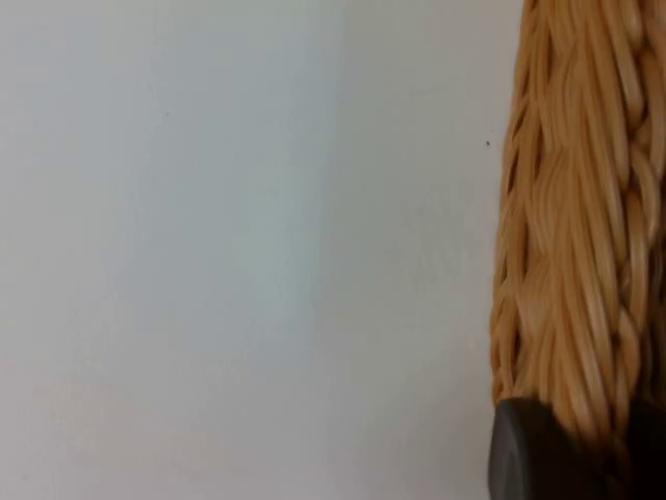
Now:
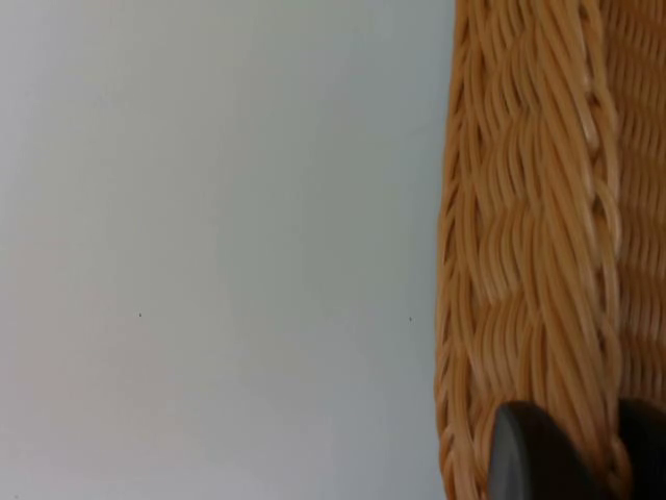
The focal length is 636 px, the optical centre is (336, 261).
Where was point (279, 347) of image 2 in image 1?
[234, 251]
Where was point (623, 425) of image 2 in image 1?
on the gripper
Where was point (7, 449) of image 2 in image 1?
out of view
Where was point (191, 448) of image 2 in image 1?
[101, 454]
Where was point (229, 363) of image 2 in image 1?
[141, 298]
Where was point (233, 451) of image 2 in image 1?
[182, 442]
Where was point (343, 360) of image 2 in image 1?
[363, 248]
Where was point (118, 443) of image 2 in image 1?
out of view
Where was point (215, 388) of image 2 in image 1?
[124, 345]
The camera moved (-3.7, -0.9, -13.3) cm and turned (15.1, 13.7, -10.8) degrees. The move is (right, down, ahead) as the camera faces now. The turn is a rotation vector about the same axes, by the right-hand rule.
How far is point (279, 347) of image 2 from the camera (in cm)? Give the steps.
In image 1: (234, 251)
Lens distortion: small
Corrected for the turn = (234, 251) rotated by (-15.1, -13.7, 10.8) degrees = (50, 390)
Shift in x = 50 - 279 = -229 px
Pixels from centre = 50 - 336 = -286 px
Depth = (focal length × move right - pixels from centre × move ahead) / shift = (636 × (-3.7) - (-286) × (-13.3)) / (-229) = (-2353.2 - 3803.8) / (-229) = -6157 / (-229) = 26.9 cm
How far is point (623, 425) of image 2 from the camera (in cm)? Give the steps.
In image 1: it moves with the camera, so can't triangulate
Estimated depth ≈ 11.7 cm
